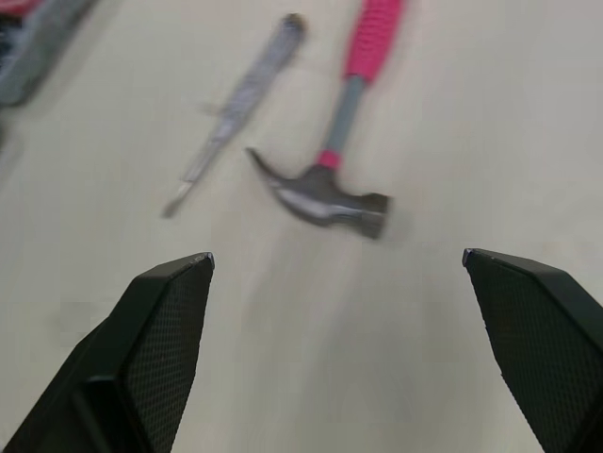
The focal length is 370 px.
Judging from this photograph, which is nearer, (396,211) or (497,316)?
(497,316)

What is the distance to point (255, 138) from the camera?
0.681 ft

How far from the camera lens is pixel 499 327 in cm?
8.6

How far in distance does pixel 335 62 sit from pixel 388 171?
7.6cm

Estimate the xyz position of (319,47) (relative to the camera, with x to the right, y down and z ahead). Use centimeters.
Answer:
(0.9, -10.6, 21.8)

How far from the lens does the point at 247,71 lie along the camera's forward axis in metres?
0.22

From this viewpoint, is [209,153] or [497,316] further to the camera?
[209,153]

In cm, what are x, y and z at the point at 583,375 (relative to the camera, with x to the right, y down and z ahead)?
(4.6, 2.4, 6.0)

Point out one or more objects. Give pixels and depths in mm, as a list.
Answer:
- pink-handled hammer (331,180): 183 mm

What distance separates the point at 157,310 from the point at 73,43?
26.3cm

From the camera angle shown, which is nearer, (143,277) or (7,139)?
(143,277)

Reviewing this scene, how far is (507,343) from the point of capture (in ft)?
0.27

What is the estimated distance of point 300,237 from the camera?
186mm

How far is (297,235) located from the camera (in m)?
0.19

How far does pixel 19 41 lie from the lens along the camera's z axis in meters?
0.25

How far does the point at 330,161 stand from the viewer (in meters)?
0.18

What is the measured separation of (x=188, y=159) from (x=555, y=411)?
0.648 feet

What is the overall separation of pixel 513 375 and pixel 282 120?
0.552 ft
